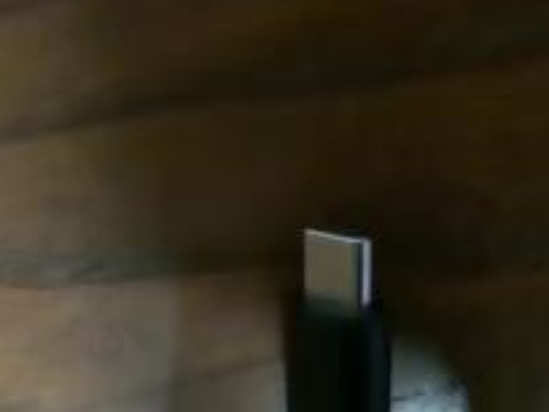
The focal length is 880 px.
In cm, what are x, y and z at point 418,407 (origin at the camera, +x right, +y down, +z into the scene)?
(1.6, 2.2, 9.3)

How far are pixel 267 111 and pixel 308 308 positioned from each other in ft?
0.067

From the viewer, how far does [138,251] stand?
0.309 feet

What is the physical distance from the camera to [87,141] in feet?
0.299

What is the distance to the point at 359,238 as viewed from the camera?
0.087m

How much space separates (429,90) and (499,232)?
0.015 metres

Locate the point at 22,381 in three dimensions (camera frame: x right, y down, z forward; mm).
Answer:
(-30, 21, 104)

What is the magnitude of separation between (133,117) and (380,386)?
0.037m

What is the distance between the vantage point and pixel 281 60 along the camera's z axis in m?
0.084

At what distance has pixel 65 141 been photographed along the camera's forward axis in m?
0.092

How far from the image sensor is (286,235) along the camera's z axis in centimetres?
8.9

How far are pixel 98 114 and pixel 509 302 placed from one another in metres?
0.045

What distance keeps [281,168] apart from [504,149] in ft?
0.070

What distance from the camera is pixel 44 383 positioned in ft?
0.338

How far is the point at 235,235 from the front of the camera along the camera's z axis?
0.091m

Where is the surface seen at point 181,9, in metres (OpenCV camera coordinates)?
(-0.009, -0.018, 0.084)

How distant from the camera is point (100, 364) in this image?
100mm
